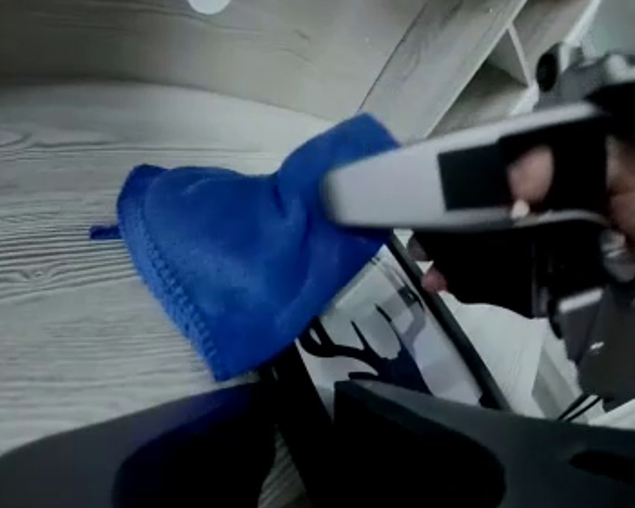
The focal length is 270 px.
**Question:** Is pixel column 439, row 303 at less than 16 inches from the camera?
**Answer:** yes

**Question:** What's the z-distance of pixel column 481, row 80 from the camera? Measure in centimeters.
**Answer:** about 49.8 centimeters

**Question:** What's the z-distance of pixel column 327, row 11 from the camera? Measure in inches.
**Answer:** about 11.1 inches

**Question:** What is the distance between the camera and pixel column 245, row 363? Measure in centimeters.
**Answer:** about 9.7 centimeters

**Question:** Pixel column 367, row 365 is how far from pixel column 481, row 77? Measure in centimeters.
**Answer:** about 66.7 centimeters

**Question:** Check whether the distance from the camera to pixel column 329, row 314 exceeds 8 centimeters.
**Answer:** yes

